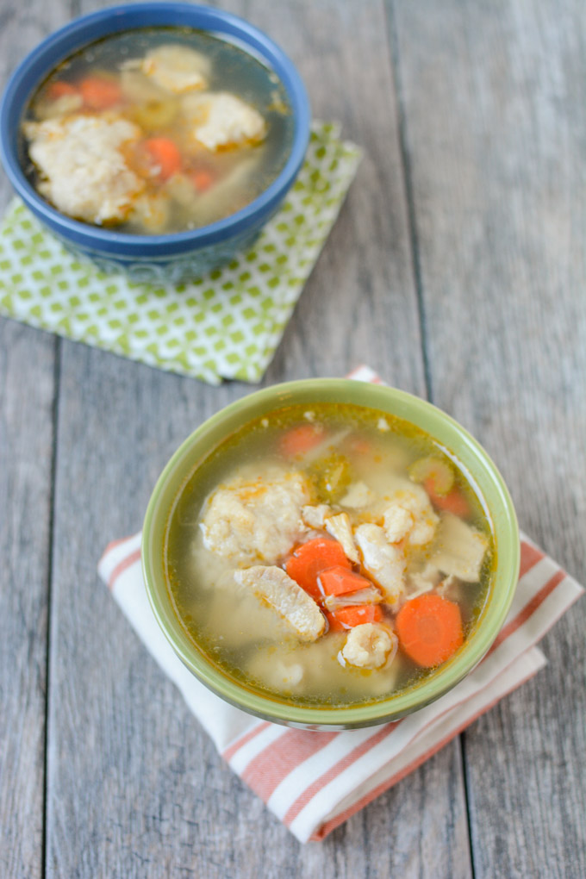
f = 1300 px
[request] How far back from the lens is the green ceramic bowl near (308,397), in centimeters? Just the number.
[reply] 51.8
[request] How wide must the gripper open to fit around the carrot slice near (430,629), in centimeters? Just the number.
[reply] 2.7
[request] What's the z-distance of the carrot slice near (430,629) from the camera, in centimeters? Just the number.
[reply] 47.8
